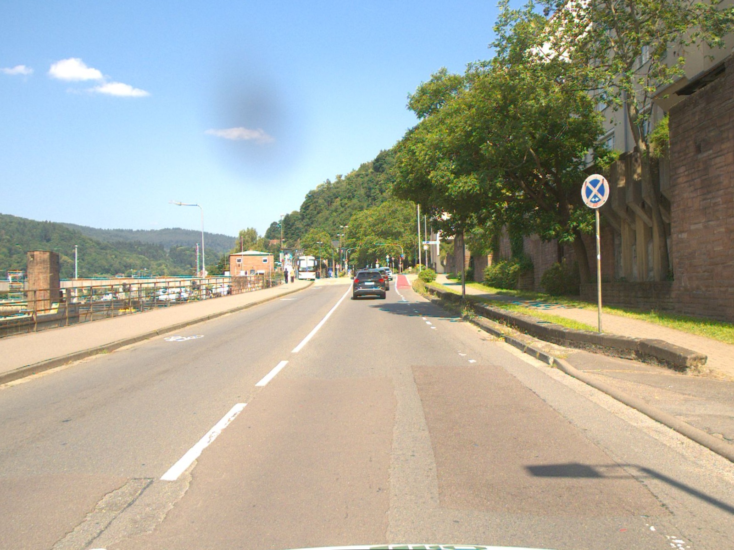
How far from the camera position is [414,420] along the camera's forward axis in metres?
7.69

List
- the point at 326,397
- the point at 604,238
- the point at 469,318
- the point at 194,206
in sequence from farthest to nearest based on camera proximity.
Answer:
the point at 194,206 → the point at 604,238 → the point at 469,318 → the point at 326,397

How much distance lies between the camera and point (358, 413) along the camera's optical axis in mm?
8173

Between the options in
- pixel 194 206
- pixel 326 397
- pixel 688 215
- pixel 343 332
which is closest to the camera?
pixel 326 397

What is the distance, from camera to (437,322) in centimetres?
2209

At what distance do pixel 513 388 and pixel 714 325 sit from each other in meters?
6.97

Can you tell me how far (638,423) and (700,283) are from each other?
1094 centimetres

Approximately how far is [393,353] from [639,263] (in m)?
12.9

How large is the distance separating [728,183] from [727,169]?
0.96ft

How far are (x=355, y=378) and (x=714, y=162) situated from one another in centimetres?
1040

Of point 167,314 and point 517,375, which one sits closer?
point 517,375

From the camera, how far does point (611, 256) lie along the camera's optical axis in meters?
25.9

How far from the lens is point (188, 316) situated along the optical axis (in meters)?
26.7

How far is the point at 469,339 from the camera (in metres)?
16.8

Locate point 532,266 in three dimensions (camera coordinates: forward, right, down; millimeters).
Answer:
(38251, 8589, -434)

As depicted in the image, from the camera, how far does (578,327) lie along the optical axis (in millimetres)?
15362

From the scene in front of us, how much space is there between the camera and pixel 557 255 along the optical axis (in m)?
33.4

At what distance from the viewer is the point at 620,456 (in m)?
6.25

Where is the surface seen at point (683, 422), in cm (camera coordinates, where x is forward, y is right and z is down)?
(735, 317, 141)

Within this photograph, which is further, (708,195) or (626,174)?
(626,174)

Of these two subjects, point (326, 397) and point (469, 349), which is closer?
point (326, 397)

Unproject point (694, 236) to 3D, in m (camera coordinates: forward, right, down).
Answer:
(17.40, 7.80, -0.87)

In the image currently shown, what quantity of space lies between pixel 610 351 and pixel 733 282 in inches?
198
